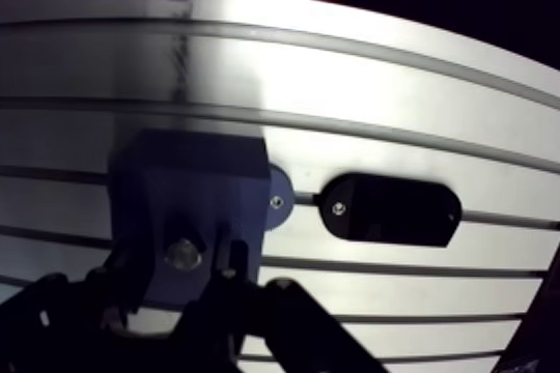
Question: What's the grasp width for the small metallic bolt at pixel (x=183, y=256) (cm)?
Answer: 1.5 cm

